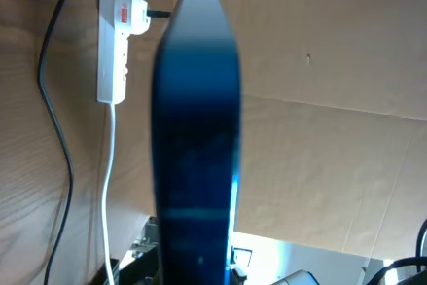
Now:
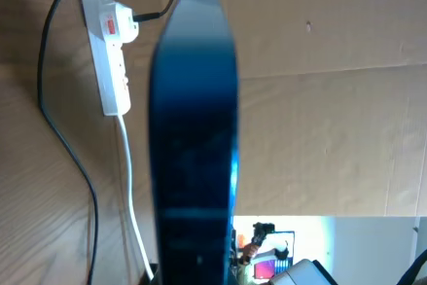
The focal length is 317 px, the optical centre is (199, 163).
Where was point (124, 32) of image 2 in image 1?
[136, 24]
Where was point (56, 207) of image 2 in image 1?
[31, 184]
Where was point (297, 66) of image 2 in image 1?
[290, 94]
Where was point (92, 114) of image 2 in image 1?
[86, 97]
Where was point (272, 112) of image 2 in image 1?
[258, 132]
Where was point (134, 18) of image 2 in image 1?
[148, 13]
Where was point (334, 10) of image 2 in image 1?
[335, 49]
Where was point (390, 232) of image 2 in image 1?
[341, 268]
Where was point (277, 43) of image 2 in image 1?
[276, 67]
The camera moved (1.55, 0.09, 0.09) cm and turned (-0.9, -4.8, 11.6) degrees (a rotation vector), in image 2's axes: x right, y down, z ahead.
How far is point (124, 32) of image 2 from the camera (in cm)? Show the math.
Same point in image 1: (136, 24)
Lens distortion: small
Corrected for the turn = (136, 24) rotated by (0.9, 4.8, -11.6) degrees = (136, 33)
Disparity in x = 136 - 124 = 12 px
Pixels from centre = 136 - 199 = -63 px
Depth = (focal length · move right - pixels from centre · move ahead) / disparity = (317 · 1.55 - (-63) · 0.09) / 12 = (491.35 - (-5.67)) / 12 = 497.02 / 12 = 41.4 cm
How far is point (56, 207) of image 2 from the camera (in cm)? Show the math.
Same point in image 1: (31, 184)
Lens distortion: small
Corrected for the turn = (31, 184) rotated by (0.9, 4.8, -11.6) degrees = (70, 208)
Disparity in x = 70 - 56 = 14 px
Pixels from centre = 70 - 199 = -129 px
Depth = (focal length · move right - pixels from centre · move ahead) / disparity = (317 · 1.55 - (-129) · 0.09) / 14 = (491.35 - (-11.61)) / 14 = 502.96 / 14 = 35.9 cm
